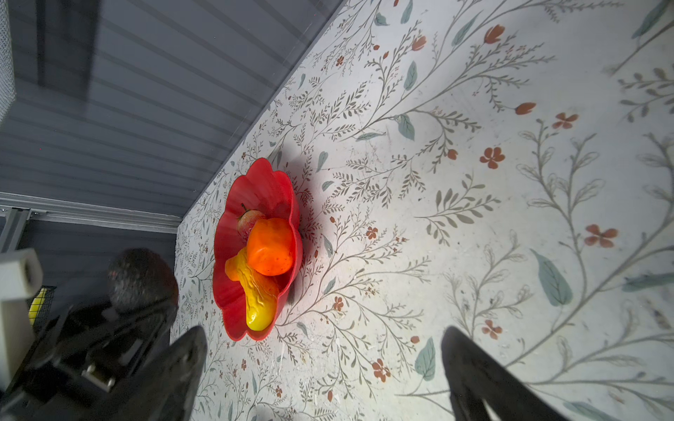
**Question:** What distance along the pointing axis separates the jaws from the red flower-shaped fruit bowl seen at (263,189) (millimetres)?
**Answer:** about 318 mm

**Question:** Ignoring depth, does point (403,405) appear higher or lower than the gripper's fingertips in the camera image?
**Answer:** lower

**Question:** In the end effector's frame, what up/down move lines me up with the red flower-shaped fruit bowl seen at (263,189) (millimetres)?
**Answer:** 74 mm down

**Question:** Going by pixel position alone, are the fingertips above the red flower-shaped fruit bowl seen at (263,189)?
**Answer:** no

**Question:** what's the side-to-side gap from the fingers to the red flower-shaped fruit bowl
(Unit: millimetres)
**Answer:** 102 mm left

